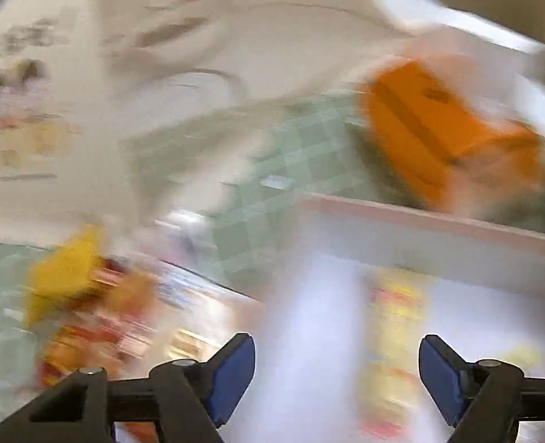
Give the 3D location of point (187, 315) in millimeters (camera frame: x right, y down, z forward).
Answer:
(-54, 58, 258)

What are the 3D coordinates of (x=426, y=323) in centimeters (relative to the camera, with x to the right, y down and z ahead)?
(9.8, 6.6, 25.2)

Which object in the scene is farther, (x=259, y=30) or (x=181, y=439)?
(x=259, y=30)

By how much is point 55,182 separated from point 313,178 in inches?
10.58

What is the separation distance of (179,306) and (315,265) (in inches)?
4.03

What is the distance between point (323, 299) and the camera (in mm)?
285

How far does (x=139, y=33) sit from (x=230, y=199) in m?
0.352

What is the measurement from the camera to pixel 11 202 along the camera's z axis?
0.448 meters

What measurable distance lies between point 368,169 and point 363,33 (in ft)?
0.776

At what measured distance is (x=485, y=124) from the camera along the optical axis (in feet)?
0.812

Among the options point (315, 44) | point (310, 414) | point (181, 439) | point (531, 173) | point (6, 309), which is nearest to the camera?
point (181, 439)

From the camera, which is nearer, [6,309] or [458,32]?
[458,32]

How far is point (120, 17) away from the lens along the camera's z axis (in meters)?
0.533

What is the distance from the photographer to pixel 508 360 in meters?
0.220

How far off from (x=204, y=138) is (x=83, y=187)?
0.450 ft

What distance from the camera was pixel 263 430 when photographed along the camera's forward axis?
0.237 metres

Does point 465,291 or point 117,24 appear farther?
point 117,24

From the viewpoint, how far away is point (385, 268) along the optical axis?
288 millimetres

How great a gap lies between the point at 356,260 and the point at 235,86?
304 millimetres

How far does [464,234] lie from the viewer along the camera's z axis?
0.234 meters

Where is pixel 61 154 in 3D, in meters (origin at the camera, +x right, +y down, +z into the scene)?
(-0.216, -0.068, 0.389)

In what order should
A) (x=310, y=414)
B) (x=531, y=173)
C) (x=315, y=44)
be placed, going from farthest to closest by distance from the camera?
(x=315, y=44)
(x=531, y=173)
(x=310, y=414)

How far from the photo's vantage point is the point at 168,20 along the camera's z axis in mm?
555
